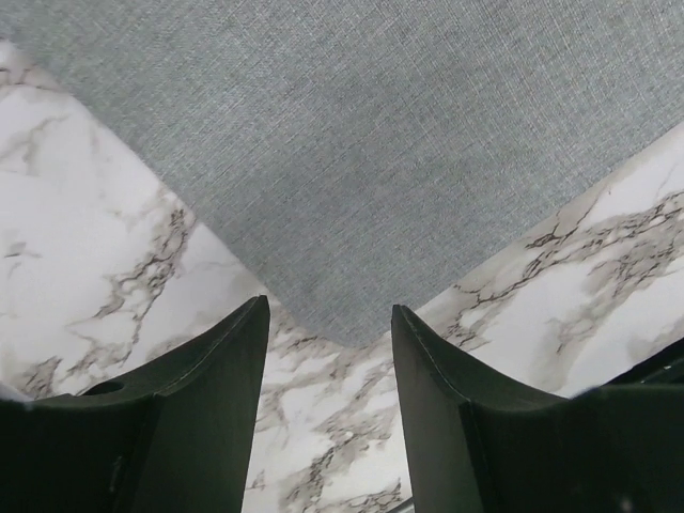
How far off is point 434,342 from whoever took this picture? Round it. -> Looks like 10 cm.
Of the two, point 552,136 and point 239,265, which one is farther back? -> The more distant is point 239,265.
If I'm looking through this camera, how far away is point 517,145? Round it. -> Estimated at 18 cm.
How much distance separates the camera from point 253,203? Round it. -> That's 20 cm.
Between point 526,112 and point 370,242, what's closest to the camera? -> Point 526,112.
